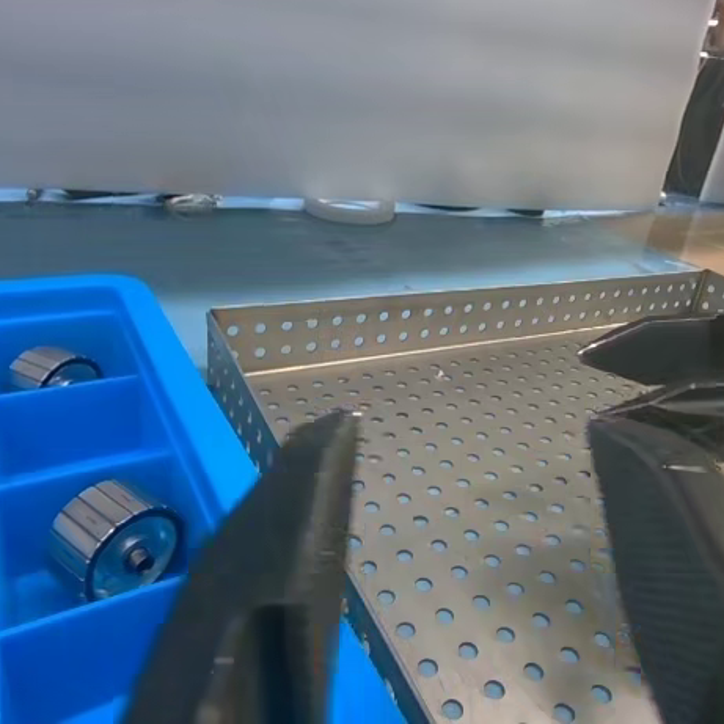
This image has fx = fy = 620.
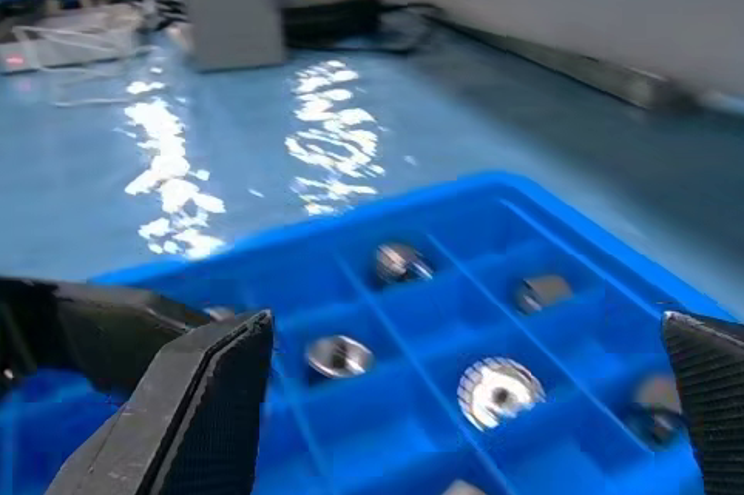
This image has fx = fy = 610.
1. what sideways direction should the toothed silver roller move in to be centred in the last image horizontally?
Left.
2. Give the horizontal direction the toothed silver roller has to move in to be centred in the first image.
Right.
